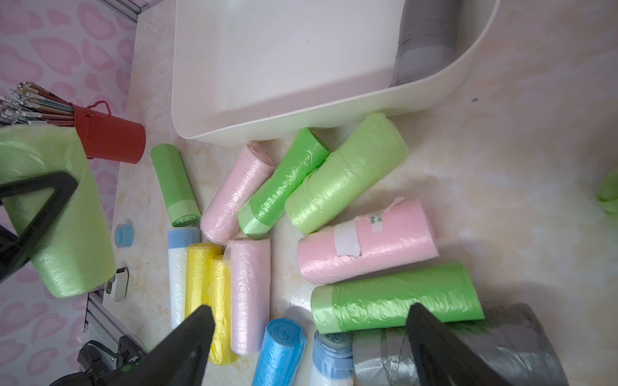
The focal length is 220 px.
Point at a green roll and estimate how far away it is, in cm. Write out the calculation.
Location: (374, 149)
Edges: (295, 225), (396, 128)
Size in the image = sqrt((396 - 295)^2 + (225 - 128)^2) = 140 px
Physical size ≈ 13.4 cm
Depth = focal length * physical size / size in the image = 220 * 13.4 / 140 = 21.1 cm
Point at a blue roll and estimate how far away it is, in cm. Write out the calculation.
Location: (284, 342)
Edges: (260, 350), (300, 360)
Size in the image = sqrt((300 - 260)^2 + (360 - 350)^2) = 41 px
Physical size ≈ 4.7 cm
Depth = focal length * physical size / size in the image = 220 * 4.7 / 41 = 25.2 cm
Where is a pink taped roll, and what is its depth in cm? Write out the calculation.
Location: (248, 253)
Edges: (231, 297), (269, 297)
Size in the image = 269 - 231 = 38 px
Physical size ≈ 4.8 cm
Depth = focal length * physical size / size in the image = 220 * 4.8 / 38 = 27.8 cm
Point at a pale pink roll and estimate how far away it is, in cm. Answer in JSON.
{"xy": [389, 237], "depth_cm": 18.8}
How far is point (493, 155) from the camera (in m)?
0.193
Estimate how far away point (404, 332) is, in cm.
19.3
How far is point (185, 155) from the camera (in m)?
0.421
